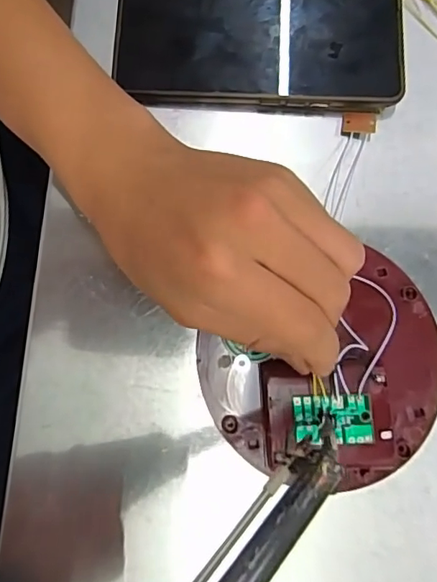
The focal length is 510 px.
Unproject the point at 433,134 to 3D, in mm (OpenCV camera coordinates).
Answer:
(122, -95, 286)

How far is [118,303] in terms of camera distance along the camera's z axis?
2.016ft

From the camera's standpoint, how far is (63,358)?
60.5cm

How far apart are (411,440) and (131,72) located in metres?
0.238

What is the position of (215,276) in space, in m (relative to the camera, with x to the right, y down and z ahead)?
(-0.002, -0.010, 0.192)

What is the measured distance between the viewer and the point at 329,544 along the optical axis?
0.289 metres

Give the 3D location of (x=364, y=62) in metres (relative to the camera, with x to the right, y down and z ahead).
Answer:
(0.081, -0.131, 0.267)

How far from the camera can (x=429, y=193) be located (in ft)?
0.941

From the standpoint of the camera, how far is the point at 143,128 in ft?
0.769

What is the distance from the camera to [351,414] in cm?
26.4

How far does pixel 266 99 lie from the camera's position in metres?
0.270

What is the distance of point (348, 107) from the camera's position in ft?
0.892

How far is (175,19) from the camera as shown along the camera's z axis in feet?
0.870
